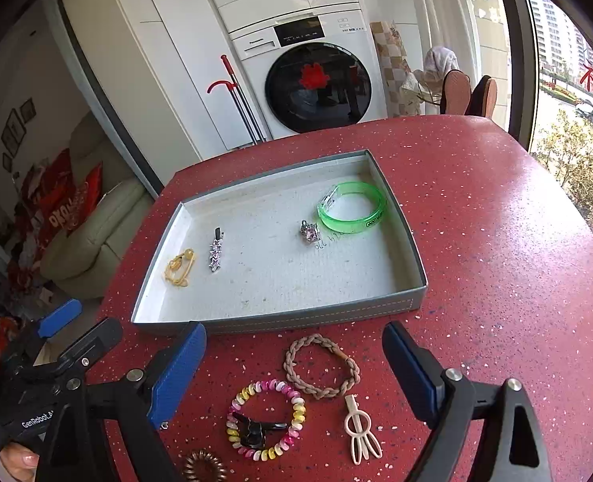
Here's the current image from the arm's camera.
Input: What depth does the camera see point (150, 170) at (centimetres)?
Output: 98.0 cm
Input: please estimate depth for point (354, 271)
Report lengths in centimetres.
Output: 21.8 cm
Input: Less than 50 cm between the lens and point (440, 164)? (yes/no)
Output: Yes
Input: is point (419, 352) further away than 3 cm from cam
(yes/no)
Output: Yes
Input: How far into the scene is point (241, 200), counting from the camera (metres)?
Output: 0.349 m
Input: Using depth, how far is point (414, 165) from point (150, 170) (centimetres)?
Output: 111.6 cm
